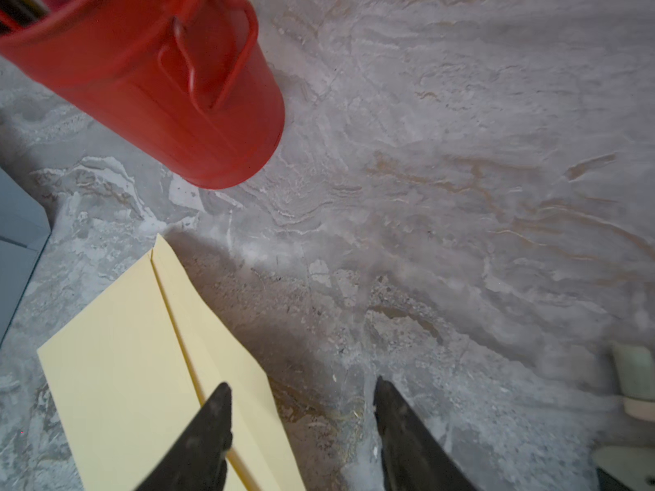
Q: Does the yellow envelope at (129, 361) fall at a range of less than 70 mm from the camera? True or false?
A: false
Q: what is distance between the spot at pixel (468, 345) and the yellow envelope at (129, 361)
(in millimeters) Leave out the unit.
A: 208
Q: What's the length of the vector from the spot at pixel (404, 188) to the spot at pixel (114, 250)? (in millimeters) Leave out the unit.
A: 209
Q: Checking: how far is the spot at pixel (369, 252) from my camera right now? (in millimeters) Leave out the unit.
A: 167
